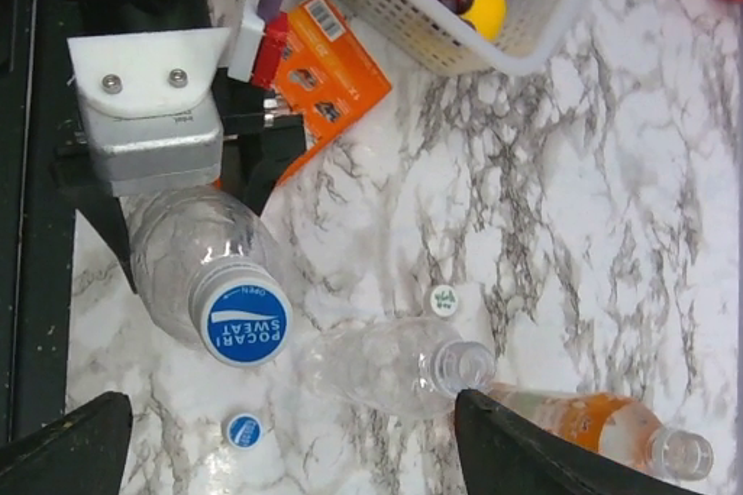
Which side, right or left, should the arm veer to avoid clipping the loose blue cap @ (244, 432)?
Right
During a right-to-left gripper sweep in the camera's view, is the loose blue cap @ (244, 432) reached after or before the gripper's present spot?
After
